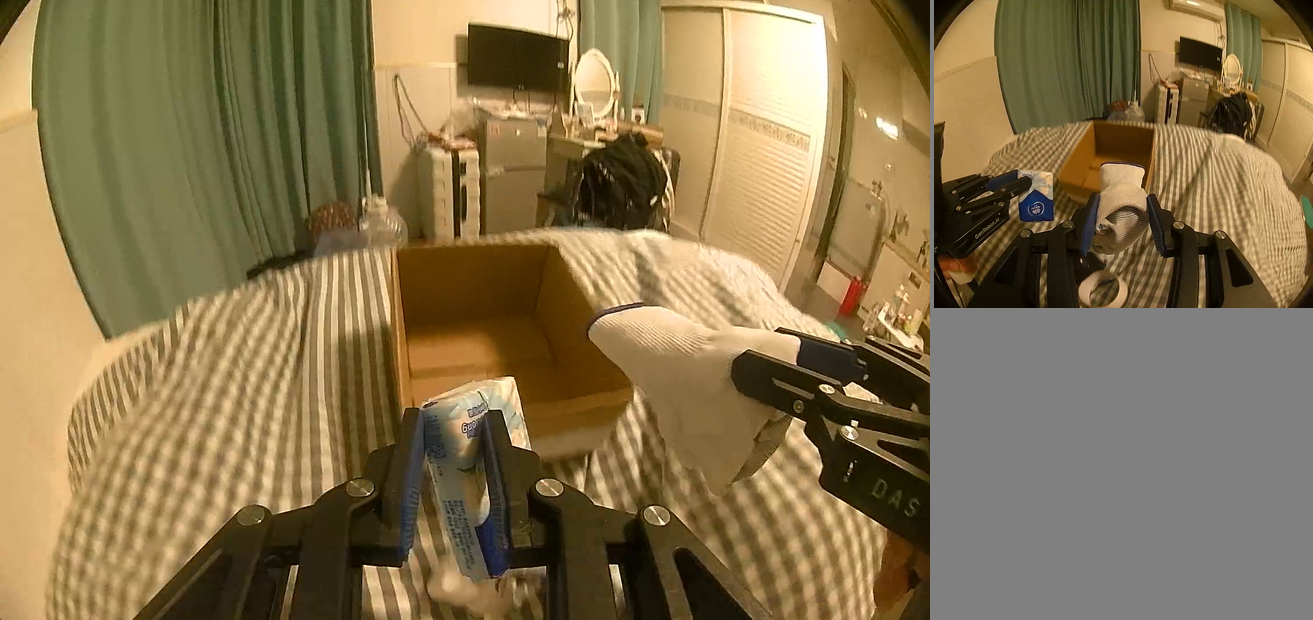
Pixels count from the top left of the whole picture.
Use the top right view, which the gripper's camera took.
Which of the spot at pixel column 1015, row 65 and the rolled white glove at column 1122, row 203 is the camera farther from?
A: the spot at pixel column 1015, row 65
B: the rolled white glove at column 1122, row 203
A
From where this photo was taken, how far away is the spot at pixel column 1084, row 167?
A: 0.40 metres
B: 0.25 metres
A
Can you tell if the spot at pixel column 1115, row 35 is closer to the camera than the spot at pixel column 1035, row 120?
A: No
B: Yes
A
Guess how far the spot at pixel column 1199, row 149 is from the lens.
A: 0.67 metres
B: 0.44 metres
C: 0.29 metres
B
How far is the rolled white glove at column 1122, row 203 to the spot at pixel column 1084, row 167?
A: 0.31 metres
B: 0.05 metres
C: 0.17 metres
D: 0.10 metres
A
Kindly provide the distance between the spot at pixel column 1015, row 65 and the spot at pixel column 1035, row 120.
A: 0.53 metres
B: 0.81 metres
A
